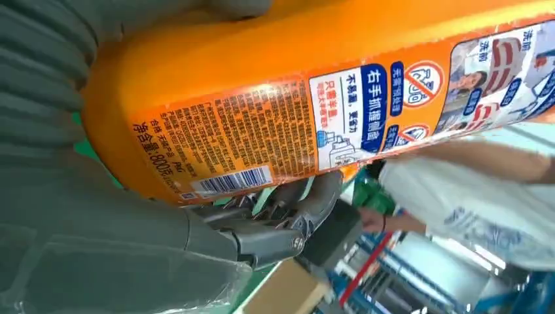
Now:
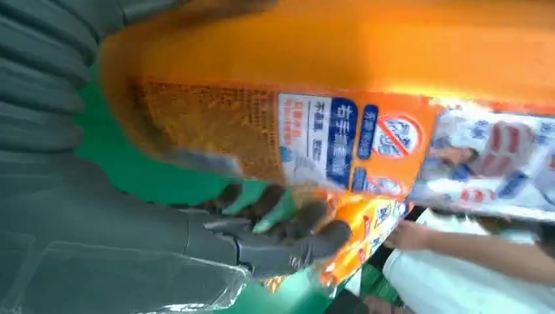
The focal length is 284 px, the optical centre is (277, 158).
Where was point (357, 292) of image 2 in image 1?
[350, 202]
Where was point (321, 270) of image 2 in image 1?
hidden
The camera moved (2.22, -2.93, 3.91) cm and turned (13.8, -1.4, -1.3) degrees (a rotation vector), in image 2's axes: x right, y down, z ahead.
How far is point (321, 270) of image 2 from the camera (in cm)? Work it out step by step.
Match in image 1: hidden, so can't triangulate
Estimated depth ≈ 52.6 cm
